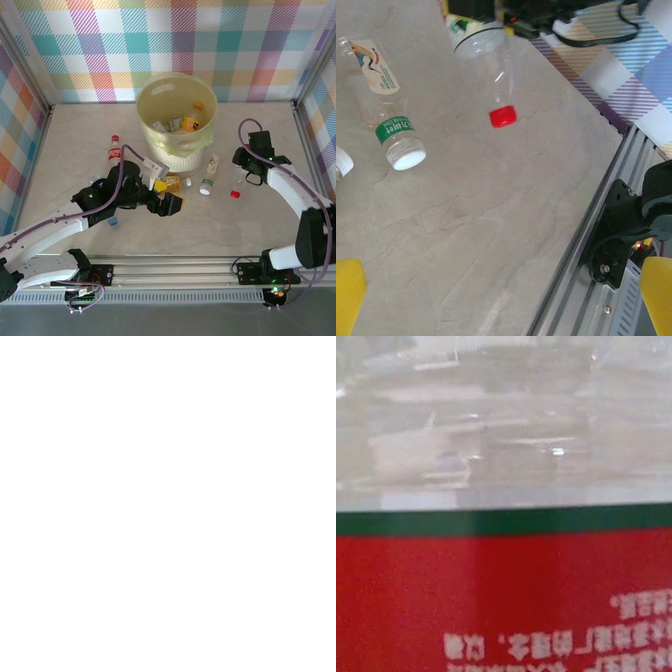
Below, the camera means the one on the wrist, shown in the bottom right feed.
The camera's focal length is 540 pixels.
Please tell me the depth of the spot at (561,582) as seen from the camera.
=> 0.049 metres
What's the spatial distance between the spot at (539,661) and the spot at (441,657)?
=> 0.009 metres
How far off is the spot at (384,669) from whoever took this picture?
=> 0.050 metres
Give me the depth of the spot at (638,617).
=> 0.050 metres
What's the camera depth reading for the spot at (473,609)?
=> 0.048 metres
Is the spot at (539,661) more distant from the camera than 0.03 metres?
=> yes
